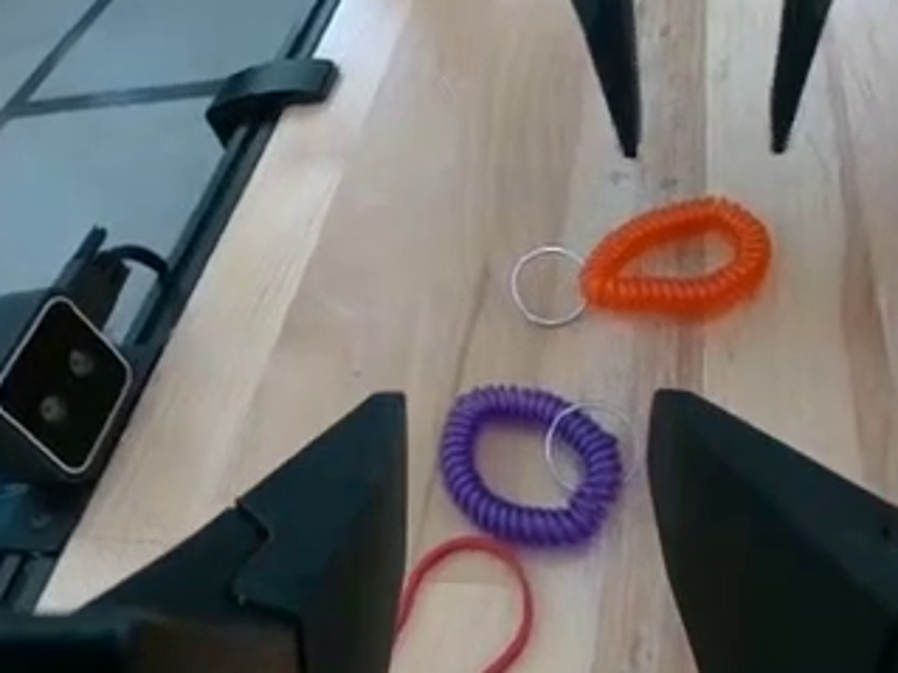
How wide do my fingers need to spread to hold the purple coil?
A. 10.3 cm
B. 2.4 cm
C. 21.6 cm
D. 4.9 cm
D
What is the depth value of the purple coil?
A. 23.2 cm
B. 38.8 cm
A
